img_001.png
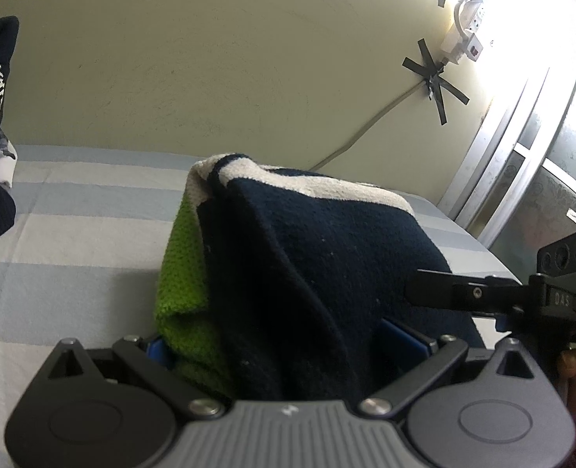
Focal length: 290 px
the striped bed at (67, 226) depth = 17.3 cm
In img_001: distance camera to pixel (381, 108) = 46.7 cm
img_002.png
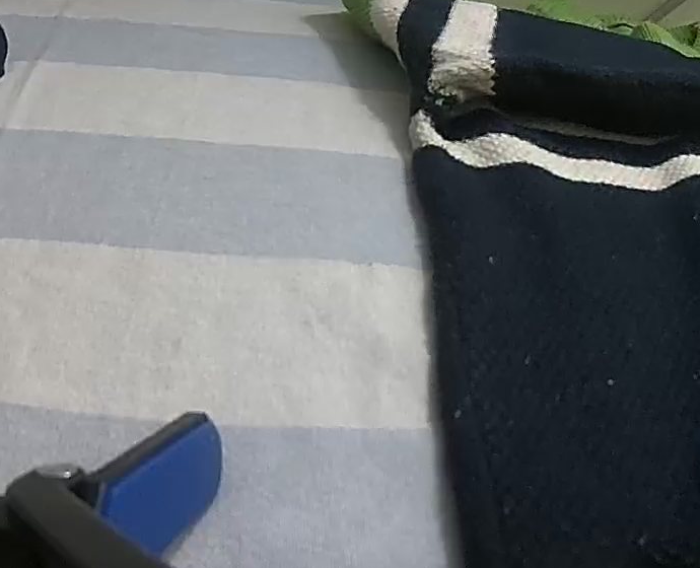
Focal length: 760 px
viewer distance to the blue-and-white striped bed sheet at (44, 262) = 20.2 cm
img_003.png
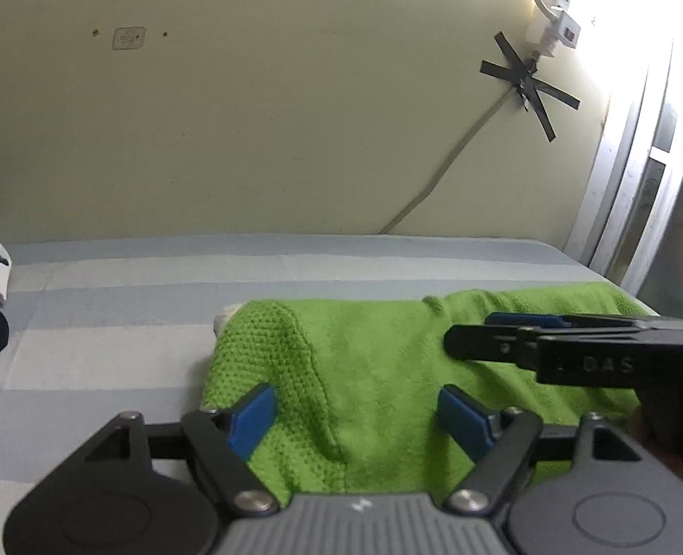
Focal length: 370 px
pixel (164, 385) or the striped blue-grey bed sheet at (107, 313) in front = Pixel (164, 385)
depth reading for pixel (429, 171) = 46.2 cm
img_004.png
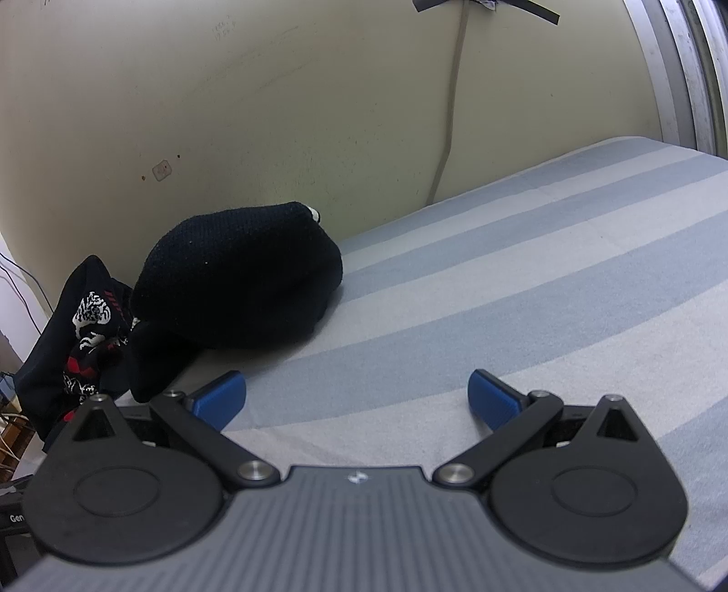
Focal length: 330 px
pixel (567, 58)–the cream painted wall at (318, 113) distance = 44.4 cm
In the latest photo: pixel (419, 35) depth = 37.1 cm
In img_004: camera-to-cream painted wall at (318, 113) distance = 42.8 cm
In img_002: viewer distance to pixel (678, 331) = 20.3 cm
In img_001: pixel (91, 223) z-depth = 18.7 cm
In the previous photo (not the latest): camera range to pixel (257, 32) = 30.5 cm
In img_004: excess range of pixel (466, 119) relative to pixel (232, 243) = 23.2 cm
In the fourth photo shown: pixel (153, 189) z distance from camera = 45.4 cm
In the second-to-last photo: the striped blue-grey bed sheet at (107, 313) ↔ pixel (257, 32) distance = 29.3 cm
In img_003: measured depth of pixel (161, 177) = 34.1 cm
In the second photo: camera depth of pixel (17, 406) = 16.3 cm
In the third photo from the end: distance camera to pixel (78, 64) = 30.0 cm
